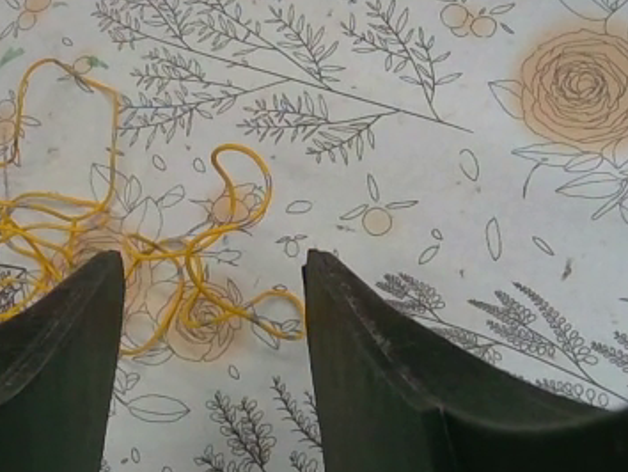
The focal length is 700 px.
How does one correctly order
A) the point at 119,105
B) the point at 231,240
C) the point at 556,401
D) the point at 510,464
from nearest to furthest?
the point at 510,464, the point at 556,401, the point at 231,240, the point at 119,105

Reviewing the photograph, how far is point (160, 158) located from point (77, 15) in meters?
0.079

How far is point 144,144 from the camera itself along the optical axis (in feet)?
0.813

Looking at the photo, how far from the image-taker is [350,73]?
24.1cm

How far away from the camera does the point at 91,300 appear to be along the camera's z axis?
4.32 inches

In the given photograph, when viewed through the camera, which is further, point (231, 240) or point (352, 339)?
point (231, 240)

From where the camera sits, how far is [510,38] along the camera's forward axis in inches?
9.23

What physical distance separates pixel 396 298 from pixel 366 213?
2.9 centimetres

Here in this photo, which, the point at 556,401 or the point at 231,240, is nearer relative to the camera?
the point at 556,401

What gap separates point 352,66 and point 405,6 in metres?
0.029

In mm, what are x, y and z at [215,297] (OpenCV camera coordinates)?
(-32, 20, 227)

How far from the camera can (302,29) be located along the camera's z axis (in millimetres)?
249

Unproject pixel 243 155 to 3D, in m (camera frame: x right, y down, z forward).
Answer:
(-0.024, -0.028, 0.239)

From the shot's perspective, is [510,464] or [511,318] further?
[511,318]

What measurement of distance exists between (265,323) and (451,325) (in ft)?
0.183

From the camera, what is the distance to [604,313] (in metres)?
0.207

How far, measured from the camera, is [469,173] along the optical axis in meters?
0.224

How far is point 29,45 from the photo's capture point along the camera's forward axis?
0.886 feet

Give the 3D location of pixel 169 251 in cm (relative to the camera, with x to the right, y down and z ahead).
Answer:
(-4.9, 0.5, 23.4)

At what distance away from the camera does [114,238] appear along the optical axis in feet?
0.785

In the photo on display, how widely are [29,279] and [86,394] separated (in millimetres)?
149

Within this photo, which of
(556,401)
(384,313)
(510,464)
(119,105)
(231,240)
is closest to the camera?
(510,464)

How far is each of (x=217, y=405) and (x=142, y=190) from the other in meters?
0.079
